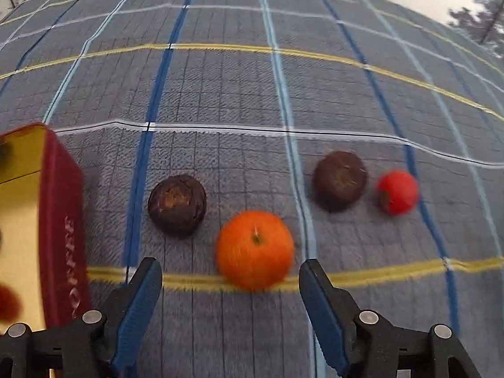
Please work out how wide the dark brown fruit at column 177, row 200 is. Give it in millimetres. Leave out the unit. 33
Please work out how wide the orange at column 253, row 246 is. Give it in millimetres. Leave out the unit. 38
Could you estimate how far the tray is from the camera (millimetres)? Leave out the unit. 163
